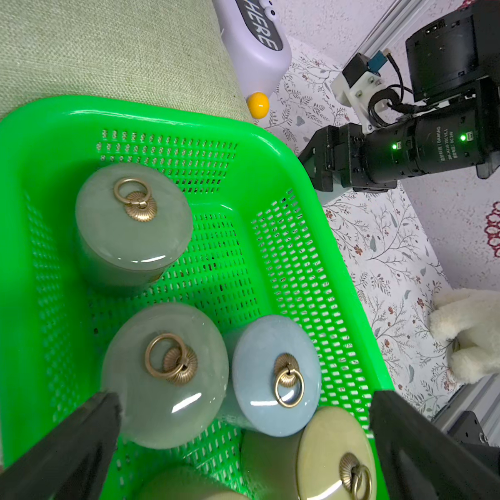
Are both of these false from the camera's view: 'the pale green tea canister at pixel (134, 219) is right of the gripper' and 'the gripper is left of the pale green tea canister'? yes
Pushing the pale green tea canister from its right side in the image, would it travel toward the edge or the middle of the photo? the edge
